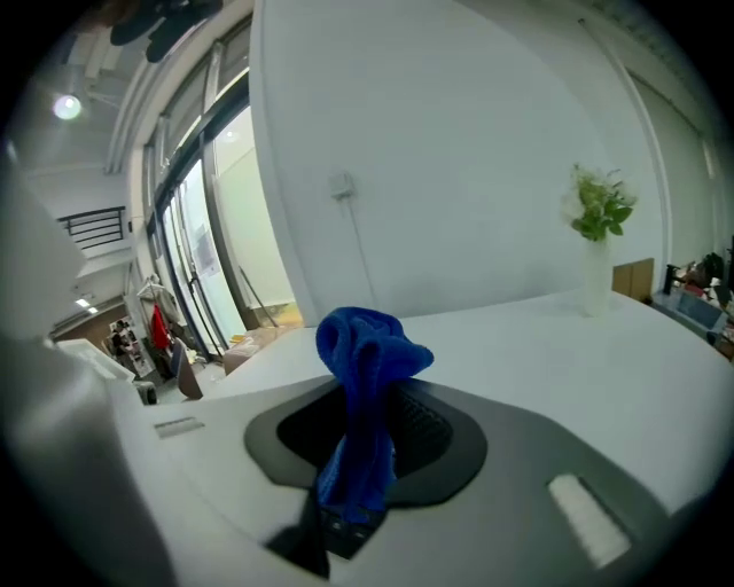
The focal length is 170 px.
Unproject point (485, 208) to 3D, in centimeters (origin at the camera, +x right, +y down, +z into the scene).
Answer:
(39.6, -28.2, 49.6)

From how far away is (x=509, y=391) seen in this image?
0.19 metres

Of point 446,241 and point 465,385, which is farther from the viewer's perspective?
point 446,241

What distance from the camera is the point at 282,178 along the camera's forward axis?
627 mm

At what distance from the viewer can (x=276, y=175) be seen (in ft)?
2.06

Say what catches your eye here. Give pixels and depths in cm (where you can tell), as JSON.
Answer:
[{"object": "cloth", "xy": [361, 380], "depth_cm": 8.9}, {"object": "white vase", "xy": [596, 279]}]

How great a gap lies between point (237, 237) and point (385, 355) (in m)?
1.63

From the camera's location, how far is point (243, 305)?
4.394 ft

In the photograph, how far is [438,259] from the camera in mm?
592

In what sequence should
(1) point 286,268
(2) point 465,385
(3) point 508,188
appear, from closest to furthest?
1. (2) point 465,385
2. (3) point 508,188
3. (1) point 286,268

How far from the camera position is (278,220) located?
679mm

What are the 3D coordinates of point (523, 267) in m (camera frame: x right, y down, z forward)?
(0.566, -0.083, 0.512)

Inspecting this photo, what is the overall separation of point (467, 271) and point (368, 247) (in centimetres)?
37.4

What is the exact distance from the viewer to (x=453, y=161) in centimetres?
47.4

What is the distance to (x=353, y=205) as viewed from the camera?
606mm

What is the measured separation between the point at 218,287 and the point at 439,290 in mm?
1929

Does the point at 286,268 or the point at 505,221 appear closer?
the point at 505,221

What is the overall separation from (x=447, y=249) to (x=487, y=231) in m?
0.16
